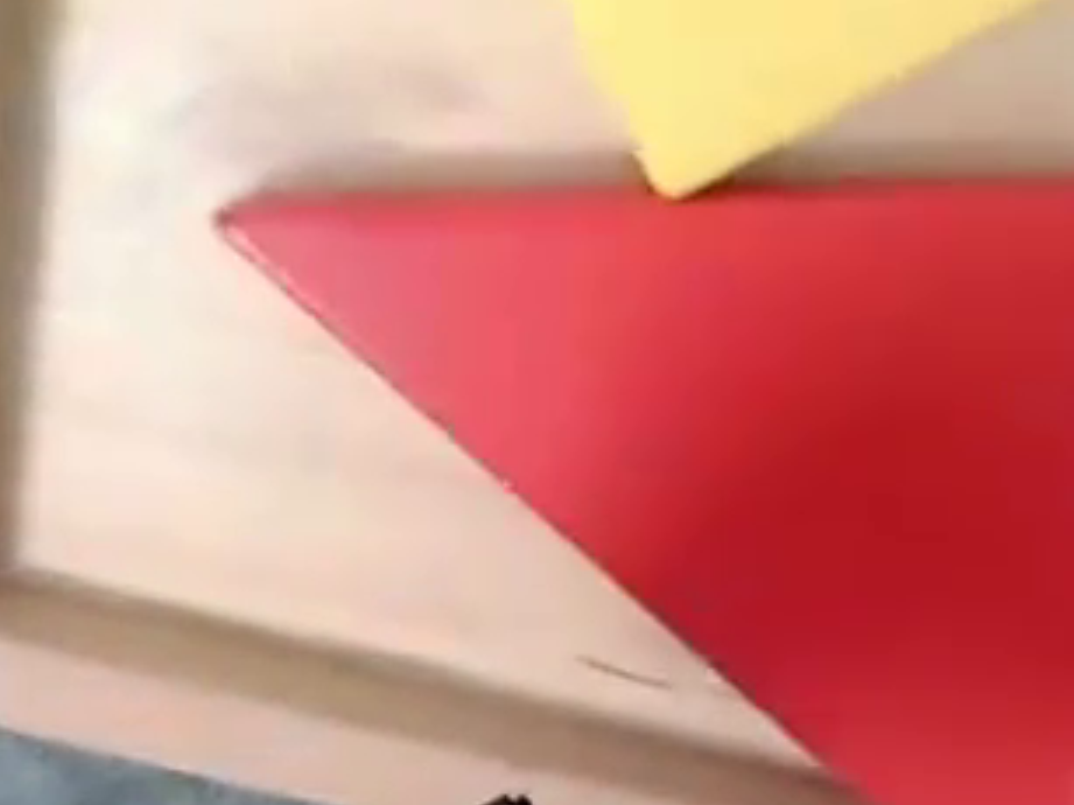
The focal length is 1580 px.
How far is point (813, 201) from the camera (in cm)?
12.1
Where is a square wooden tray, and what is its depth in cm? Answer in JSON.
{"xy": [138, 526], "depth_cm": 14.1}
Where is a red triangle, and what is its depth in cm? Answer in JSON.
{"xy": [837, 421], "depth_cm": 13.0}
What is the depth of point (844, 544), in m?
0.136
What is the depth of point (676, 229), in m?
0.122
